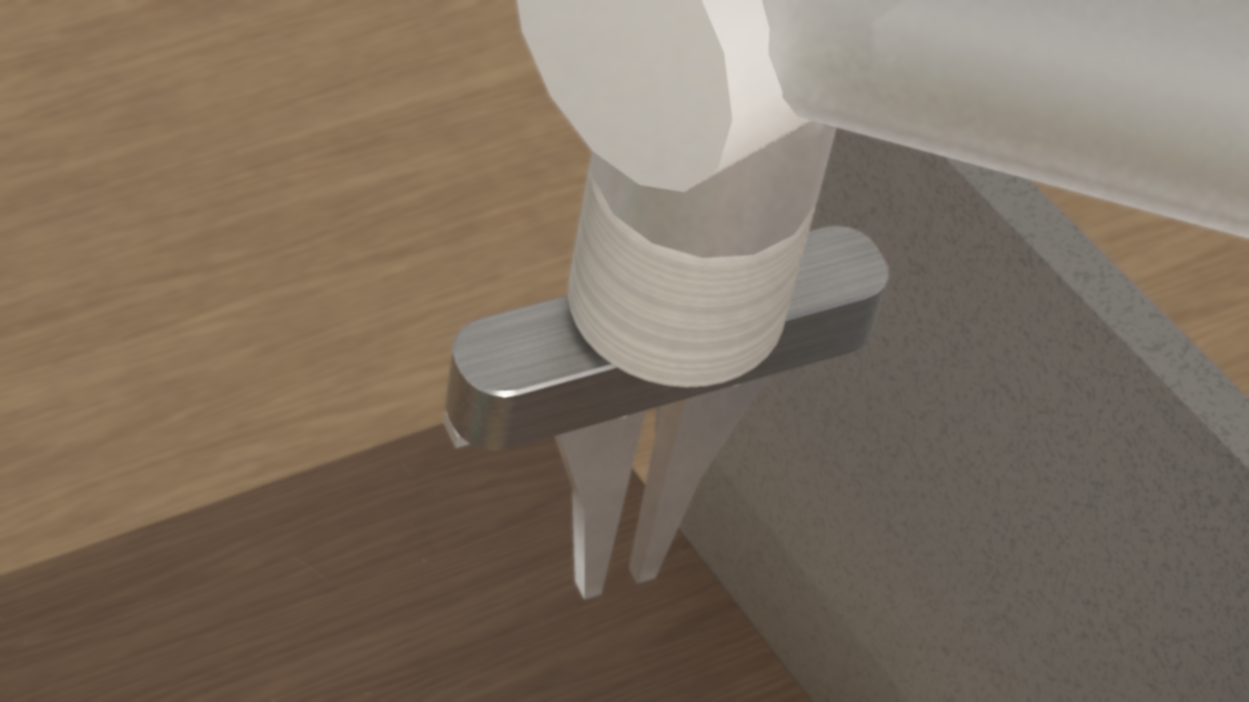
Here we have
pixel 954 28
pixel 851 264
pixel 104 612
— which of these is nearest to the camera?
pixel 954 28

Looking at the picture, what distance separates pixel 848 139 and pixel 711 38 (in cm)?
49.1

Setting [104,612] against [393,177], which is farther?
[393,177]

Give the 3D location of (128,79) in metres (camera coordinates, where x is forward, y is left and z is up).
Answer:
(3.005, 0.463, 0.253)

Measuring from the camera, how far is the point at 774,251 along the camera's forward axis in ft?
2.634

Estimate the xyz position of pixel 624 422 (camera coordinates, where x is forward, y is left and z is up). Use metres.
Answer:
(0.880, 0.000, -0.020)

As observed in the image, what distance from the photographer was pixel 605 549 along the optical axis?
0.933 meters

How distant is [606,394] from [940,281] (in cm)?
33.8

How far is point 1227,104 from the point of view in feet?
2.037

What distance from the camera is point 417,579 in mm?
1300

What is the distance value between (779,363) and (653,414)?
5.903 ft

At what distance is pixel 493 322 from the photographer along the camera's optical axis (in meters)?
0.845

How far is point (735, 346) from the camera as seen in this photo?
82.8 centimetres

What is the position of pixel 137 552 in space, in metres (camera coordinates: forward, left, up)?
(1.309, 0.198, -0.082)

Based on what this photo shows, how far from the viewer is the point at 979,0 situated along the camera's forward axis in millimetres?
669

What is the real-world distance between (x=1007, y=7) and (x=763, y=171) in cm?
12.1

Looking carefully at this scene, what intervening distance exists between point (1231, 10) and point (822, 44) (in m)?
0.107

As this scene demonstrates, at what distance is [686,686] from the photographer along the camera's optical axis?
125.9 cm

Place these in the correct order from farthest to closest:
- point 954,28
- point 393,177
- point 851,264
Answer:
point 393,177 → point 851,264 → point 954,28

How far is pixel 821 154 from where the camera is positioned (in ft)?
2.581

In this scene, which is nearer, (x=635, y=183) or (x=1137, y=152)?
(x=1137, y=152)

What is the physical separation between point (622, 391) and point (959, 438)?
1.182 ft

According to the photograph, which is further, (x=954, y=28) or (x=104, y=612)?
(x=104, y=612)
